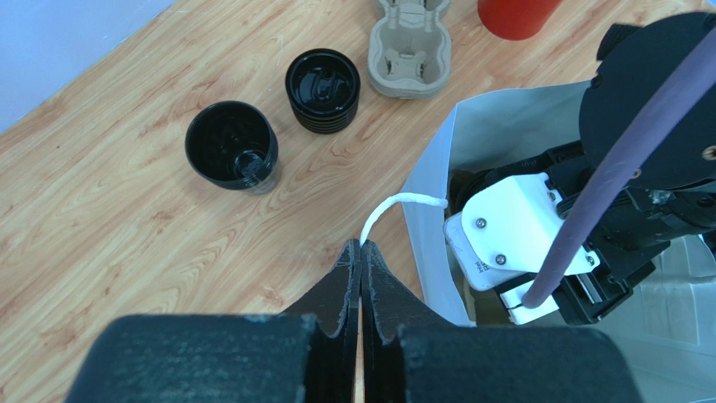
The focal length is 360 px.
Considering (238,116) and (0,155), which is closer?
(238,116)

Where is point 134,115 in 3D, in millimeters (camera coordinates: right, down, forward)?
(-318, -125, 501)

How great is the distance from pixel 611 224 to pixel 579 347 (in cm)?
20.6

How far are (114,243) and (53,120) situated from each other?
0.198 m

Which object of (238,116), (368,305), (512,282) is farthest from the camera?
(238,116)

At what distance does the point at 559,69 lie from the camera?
21.03 inches

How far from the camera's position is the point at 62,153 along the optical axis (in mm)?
488

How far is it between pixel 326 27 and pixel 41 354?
56.9cm

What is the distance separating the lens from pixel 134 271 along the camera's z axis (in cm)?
46.4

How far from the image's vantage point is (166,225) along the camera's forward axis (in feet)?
1.561

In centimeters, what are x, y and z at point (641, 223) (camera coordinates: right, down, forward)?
(14.6, 1.0, 18.9)

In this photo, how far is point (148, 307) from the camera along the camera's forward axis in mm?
457

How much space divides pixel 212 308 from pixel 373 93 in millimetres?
361

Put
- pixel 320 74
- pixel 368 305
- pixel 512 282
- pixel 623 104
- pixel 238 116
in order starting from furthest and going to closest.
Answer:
pixel 320 74, pixel 238 116, pixel 512 282, pixel 623 104, pixel 368 305

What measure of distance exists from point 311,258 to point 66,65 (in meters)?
0.422

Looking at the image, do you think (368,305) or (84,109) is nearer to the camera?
(368,305)

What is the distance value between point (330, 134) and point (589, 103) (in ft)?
1.294

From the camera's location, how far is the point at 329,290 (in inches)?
3.59

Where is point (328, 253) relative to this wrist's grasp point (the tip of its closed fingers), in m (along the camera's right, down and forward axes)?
(-0.044, 0.044, 0.327)

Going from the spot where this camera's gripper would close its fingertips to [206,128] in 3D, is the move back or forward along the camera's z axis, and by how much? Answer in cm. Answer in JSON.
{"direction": "forward", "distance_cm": 24.0}

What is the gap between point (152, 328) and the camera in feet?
0.106

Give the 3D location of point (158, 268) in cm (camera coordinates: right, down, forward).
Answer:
(-26.4, 8.2, 46.6)

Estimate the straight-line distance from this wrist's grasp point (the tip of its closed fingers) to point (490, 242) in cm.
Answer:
7.3

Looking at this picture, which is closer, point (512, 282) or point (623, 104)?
point (623, 104)

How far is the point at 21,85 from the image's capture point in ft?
1.525

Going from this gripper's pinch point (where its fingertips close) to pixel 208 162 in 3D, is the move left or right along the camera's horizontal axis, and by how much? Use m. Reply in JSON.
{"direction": "left", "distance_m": 0.172}

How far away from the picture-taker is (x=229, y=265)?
1.540 ft
